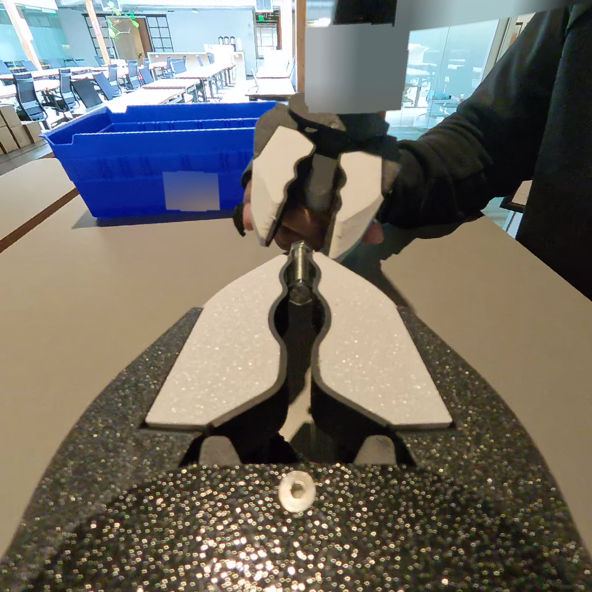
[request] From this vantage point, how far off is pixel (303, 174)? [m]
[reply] 0.190 meters
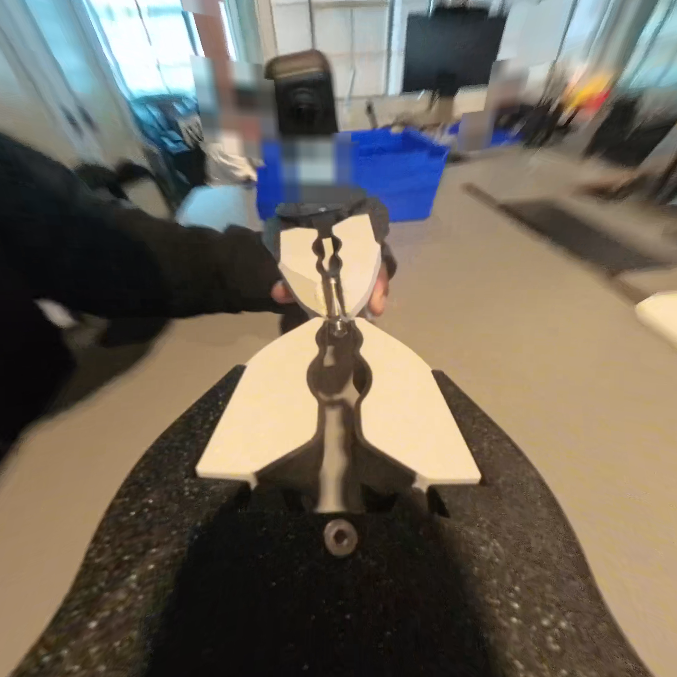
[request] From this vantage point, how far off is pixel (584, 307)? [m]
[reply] 0.299 meters
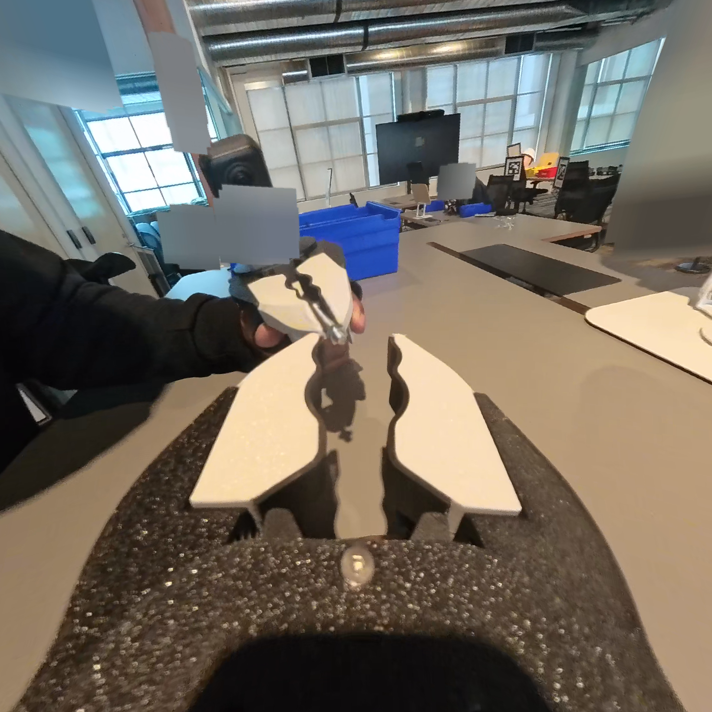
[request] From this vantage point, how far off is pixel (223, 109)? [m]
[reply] 4.422 meters
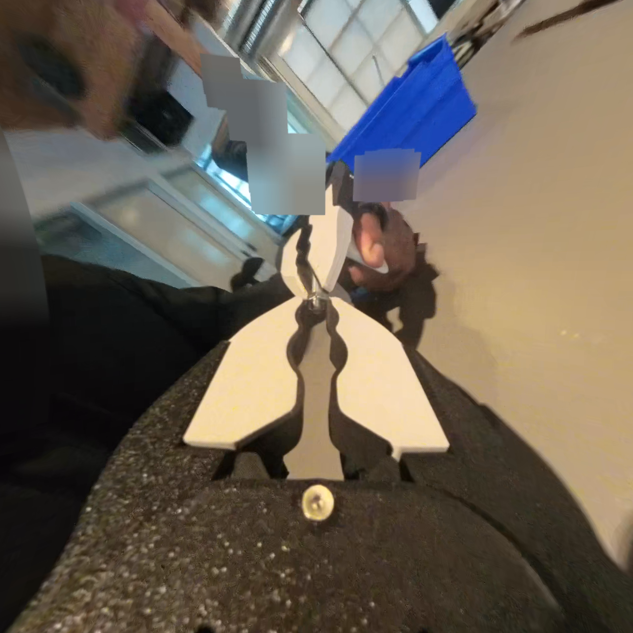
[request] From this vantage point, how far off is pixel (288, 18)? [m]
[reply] 4.353 meters
